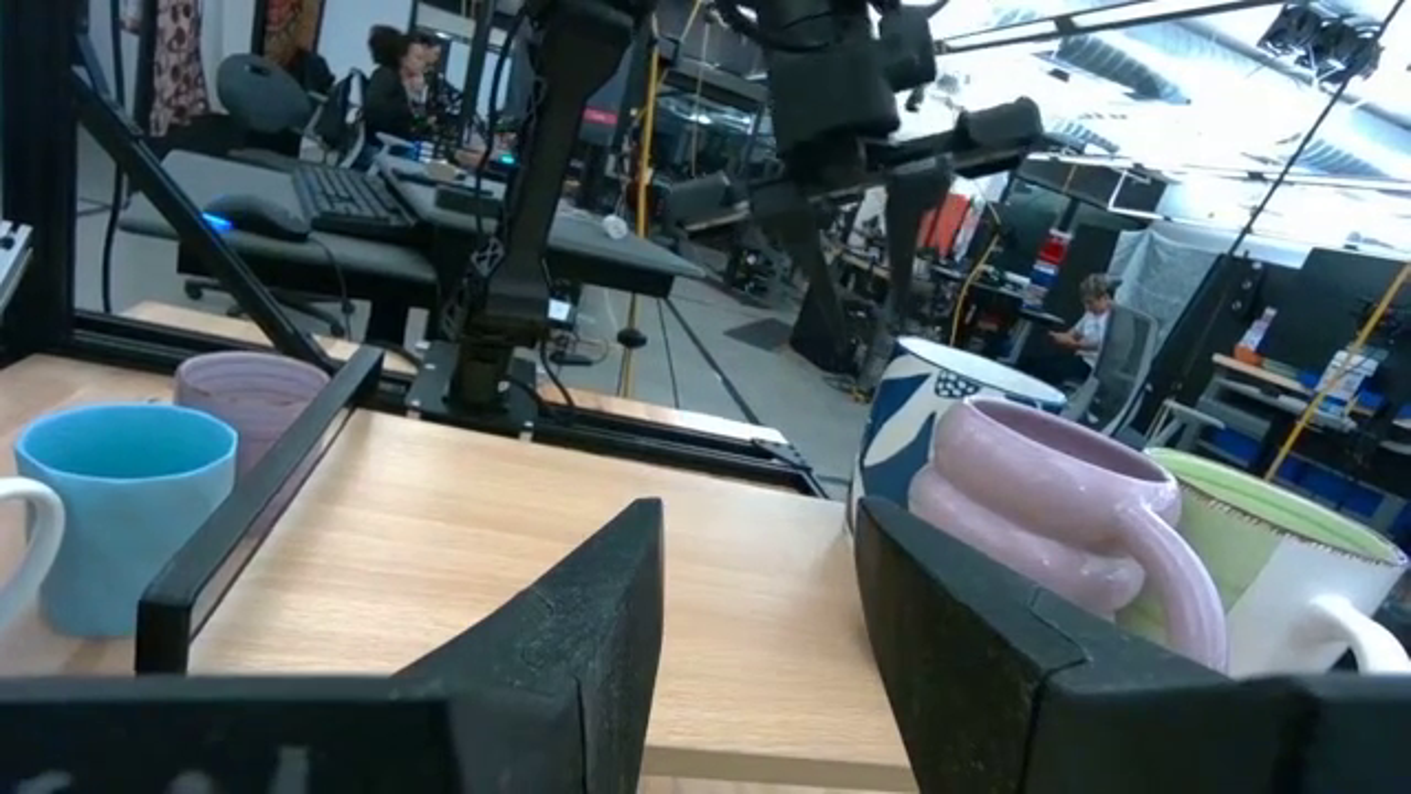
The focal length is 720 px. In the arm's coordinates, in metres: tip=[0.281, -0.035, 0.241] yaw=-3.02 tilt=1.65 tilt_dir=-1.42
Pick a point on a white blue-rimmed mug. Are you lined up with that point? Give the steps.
White blue-rimmed mug: pixel (933, 376)
Going straight down, the gripper lands: below the image
Error right in the image ≈ 0.094 m
Error up in the image ≈ 0.202 m
Image right, in the arm's axes = (cos(yaw), sin(yaw)) = (cos(-3.02), sin(-3.02)) = (-0.993, -0.121)
Image up, in the arm's axes = (-sin(yaw), cos(yaw)) = (0.121, -0.993)
Move = error right * image right + error up * image up = 0.094 * (-0.993, -0.121) + 0.202 * (0.121, -0.993) = (-0.069, -0.212) m
New position = tip + move = (0.281, -0.035) + (-0.069, -0.212) = (0.212, -0.247) m
Distance to move = sqrt((-0.069)^2 + (-0.212)^2) = 0.223 m
Lined up (within 0.02 m)? 0.223 >= 0.02, so no
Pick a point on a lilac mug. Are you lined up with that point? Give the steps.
Lilac mug: pixel (1030, 486)
Going straight down, the gripper lands: below the image
Error right in the image ≈ 0.106 m
Error up in the image ≈ 0.116 m
Image right, in the arm's axes = (cos(yaw), sin(yaw)) = (cos(-3.02), sin(-3.02)) = (-0.993, -0.121)
Image up, in the arm's axes = (-sin(yaw), cos(yaw)) = (0.121, -0.993)
Move = error right * image right + error up * image up = 0.106 * (-0.993, -0.121) + 0.116 * (0.121, -0.993) = (-0.091, -0.128) m
New position = tip + move = (0.281, -0.035) + (-0.091, -0.128) = (0.190, -0.163) m
Distance to move = sqrt((-0.091)^2 + (-0.128)^2) = 0.157 m
Lined up (within 0.02 m)? 0.157 >= 0.02, so no
